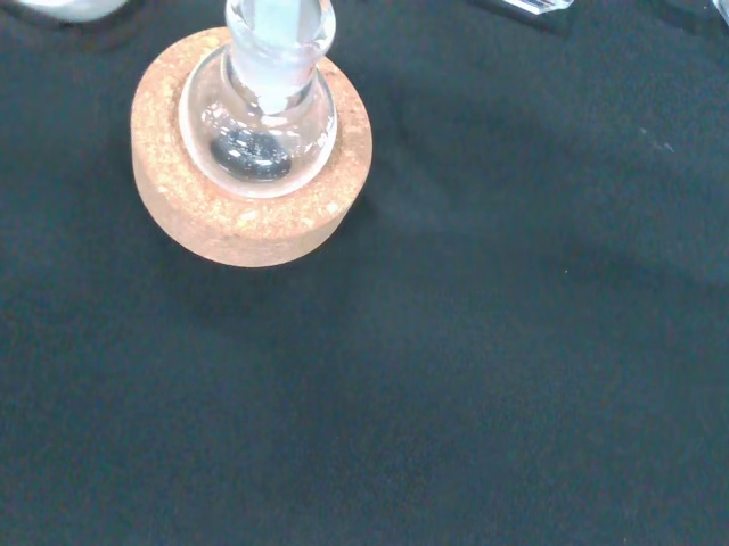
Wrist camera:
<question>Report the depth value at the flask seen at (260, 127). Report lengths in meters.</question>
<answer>0.211 meters</answer>
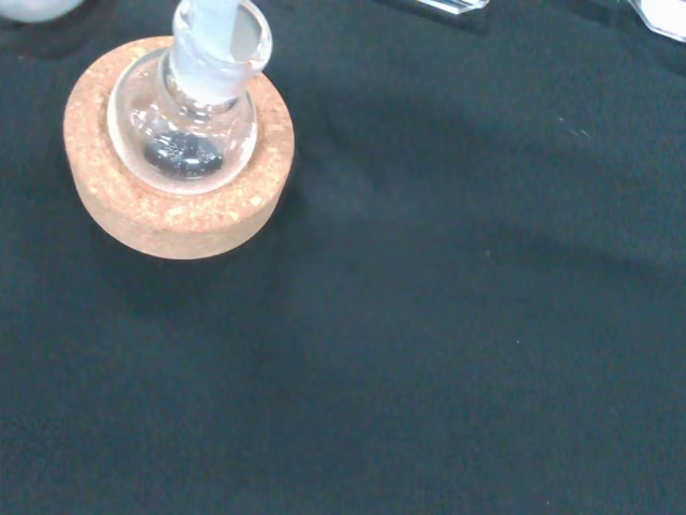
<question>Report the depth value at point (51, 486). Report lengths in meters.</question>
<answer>0.207 meters</answer>
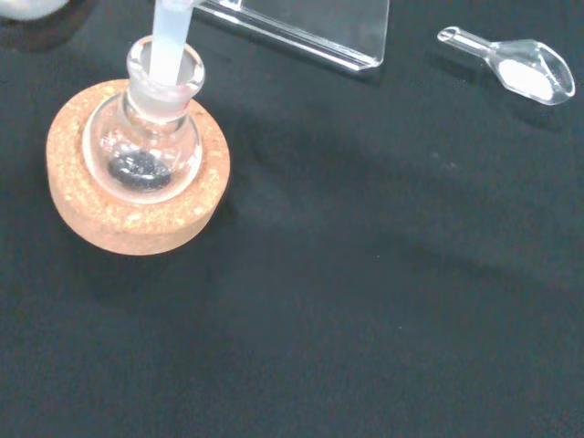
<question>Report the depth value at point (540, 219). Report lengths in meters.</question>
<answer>0.355 meters</answer>
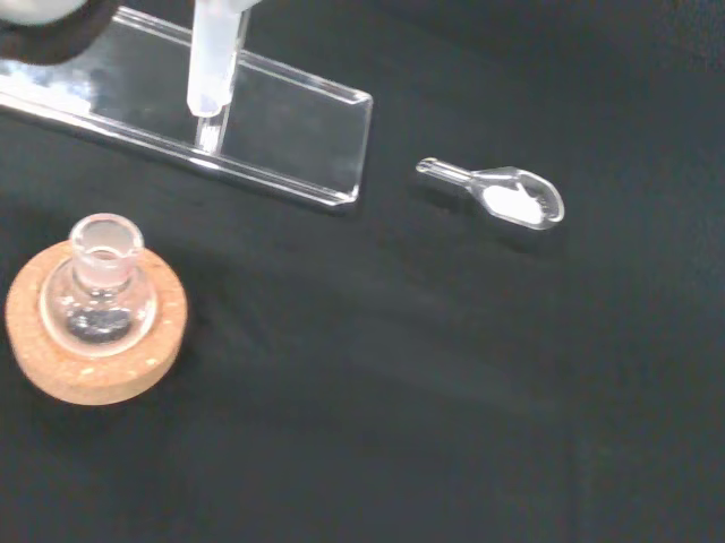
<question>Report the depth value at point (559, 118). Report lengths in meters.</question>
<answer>0.554 meters</answer>
